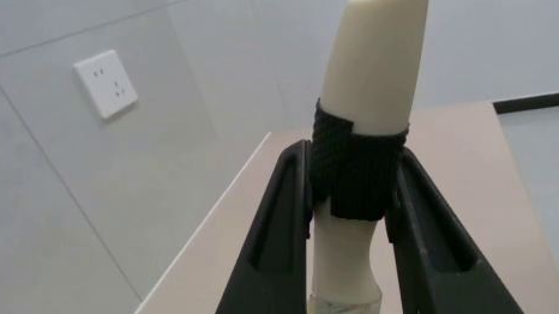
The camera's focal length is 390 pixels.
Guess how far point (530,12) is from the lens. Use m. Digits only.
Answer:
1.967
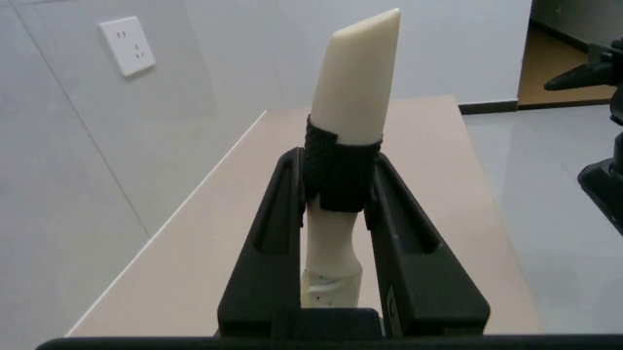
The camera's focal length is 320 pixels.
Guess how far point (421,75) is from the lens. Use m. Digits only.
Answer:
2.155
